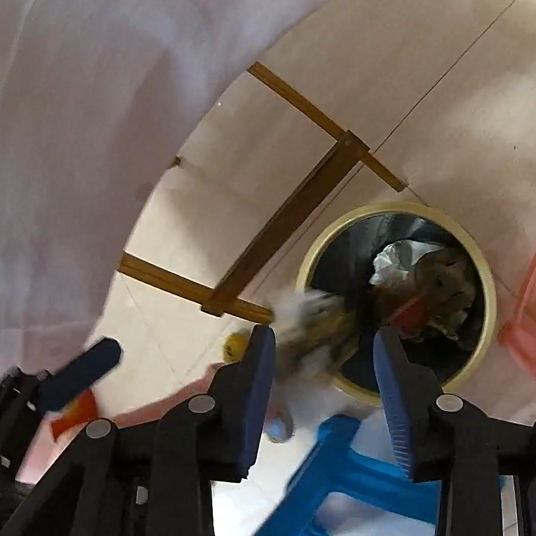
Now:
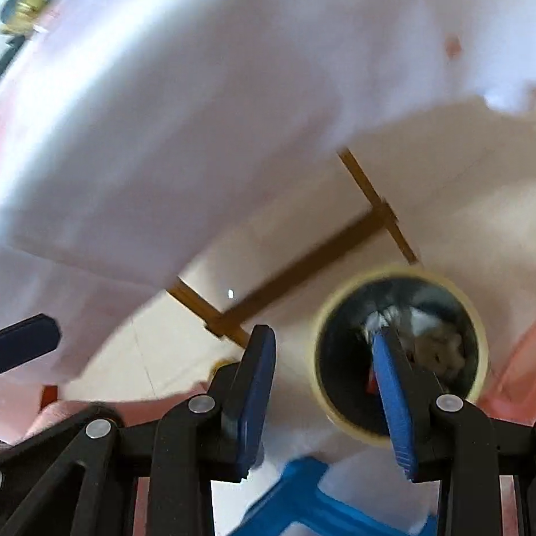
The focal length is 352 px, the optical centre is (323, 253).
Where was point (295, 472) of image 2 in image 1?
[328, 434]
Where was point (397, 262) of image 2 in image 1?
[382, 191]
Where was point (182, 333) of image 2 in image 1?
[192, 318]
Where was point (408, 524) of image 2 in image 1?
hidden
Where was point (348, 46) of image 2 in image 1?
out of view
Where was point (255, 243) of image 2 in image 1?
[237, 207]
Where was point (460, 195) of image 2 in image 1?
[437, 105]
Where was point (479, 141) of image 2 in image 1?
[446, 43]
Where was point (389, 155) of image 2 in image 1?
[352, 79]
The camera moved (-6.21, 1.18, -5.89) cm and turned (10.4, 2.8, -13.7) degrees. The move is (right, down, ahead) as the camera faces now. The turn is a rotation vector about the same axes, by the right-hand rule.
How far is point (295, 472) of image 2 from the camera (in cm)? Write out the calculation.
In image 1: (328, 434)
Lens distortion: too large to triangulate
Depth by eye ≈ 61.7 cm
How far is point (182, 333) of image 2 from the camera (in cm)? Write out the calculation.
In image 1: (192, 318)
Lens distortion: too large to triangulate
Depth by eye ≈ 91.7 cm
